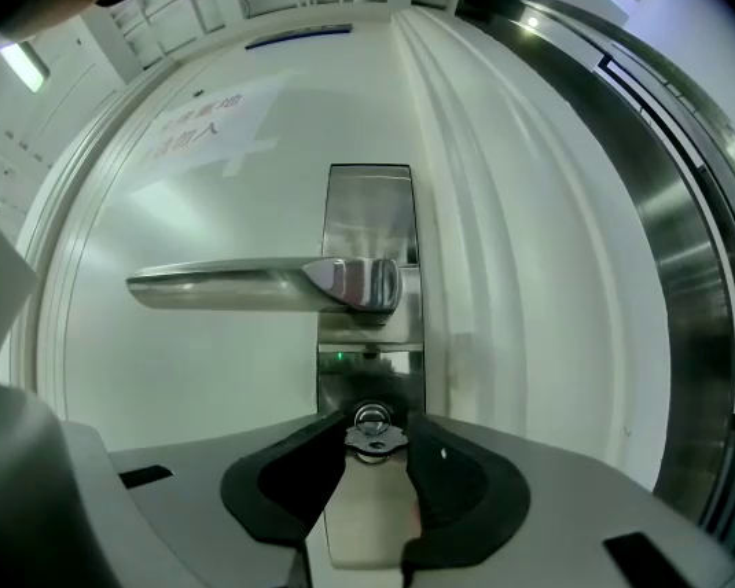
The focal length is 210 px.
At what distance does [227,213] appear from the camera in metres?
0.163

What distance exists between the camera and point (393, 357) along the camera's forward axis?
0.391 ft

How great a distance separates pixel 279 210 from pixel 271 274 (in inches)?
4.51

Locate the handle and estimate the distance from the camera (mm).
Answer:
(256, 282), 75 mm

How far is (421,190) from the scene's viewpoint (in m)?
0.161

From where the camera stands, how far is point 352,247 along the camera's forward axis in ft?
0.471

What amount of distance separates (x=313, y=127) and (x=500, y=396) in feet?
0.941

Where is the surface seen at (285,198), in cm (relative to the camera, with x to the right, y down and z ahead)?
(-7.0, -8.3, 16.5)

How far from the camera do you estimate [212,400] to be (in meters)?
0.121

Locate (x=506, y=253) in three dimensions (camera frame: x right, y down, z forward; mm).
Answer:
(81, -25, 108)

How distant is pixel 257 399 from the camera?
0.123 meters

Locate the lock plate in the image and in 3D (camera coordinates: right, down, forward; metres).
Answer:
(370, 370), at (0.002, 0.045, 0.118)

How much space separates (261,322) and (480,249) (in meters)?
0.151

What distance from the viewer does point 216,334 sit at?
0.135 m

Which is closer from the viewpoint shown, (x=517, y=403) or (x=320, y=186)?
(x=517, y=403)

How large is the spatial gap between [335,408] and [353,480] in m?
0.049

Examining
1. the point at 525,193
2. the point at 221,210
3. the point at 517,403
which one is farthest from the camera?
the point at 221,210

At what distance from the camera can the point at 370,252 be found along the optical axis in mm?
142

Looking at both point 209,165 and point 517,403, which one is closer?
point 517,403
